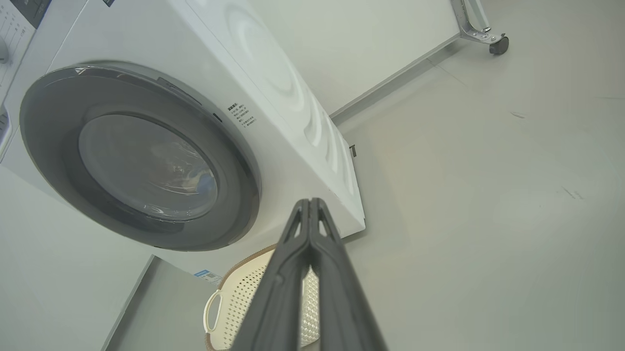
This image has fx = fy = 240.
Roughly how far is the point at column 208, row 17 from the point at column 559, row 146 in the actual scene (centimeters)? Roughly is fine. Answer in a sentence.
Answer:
The point at column 559, row 146 lies at a distance from the point at column 208, row 17 of about 74 centimeters.
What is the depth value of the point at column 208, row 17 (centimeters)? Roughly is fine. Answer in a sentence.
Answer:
The distance from the camera to the point at column 208, row 17 is 39 centimeters.
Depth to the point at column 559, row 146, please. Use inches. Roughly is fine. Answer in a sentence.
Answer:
In this image, the depth of the point at column 559, row 146 is roughly 20 inches.
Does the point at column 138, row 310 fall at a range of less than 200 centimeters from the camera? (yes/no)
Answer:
Yes.
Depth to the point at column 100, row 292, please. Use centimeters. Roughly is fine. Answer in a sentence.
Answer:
The point at column 100, row 292 is at a depth of 114 centimeters.
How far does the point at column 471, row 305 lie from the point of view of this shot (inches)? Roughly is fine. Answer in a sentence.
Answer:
Seen from the camera, the point at column 471, row 305 lies at a depth of 17 inches.
